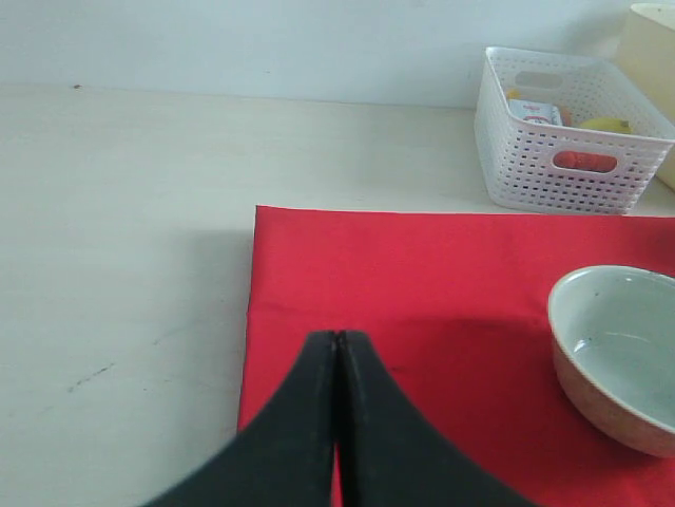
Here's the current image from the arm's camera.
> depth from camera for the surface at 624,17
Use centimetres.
61.8cm
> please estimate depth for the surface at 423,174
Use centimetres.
53.2cm
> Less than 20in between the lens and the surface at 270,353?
yes
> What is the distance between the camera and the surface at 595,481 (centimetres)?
26.9cm
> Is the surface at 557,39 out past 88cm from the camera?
no
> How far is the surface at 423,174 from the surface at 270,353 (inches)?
11.3in
